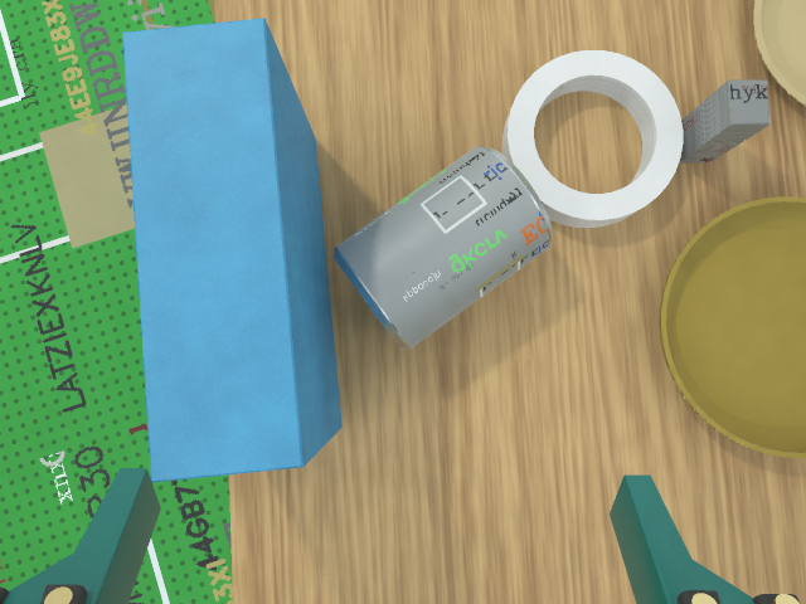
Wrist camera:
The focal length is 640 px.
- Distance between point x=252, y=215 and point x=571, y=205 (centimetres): 21
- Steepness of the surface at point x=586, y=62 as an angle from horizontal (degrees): 0
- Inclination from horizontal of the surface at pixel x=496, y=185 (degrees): 10
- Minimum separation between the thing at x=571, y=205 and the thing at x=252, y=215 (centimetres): 12
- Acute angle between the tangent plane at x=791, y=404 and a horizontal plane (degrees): 0
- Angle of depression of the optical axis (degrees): 85
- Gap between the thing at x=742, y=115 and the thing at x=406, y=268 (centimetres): 11
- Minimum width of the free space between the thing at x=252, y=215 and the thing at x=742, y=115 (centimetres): 23
